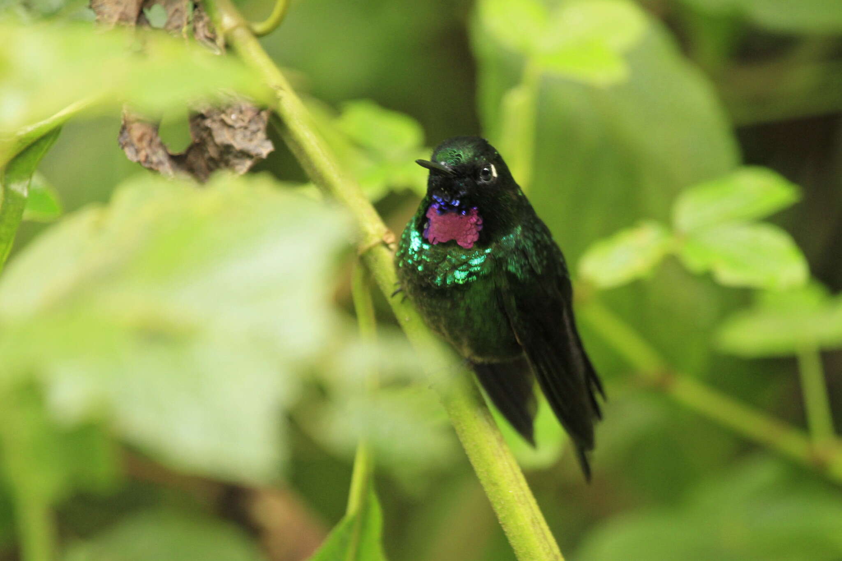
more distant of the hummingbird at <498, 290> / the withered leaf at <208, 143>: hummingbird
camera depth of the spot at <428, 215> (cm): 36.1
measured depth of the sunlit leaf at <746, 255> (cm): 36.4
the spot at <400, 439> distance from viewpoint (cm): 22.8
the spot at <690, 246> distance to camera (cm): 37.0
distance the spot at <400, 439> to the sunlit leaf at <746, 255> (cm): 17.2
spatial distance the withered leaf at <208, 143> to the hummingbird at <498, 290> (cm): 10.8
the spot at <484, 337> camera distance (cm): 36.3
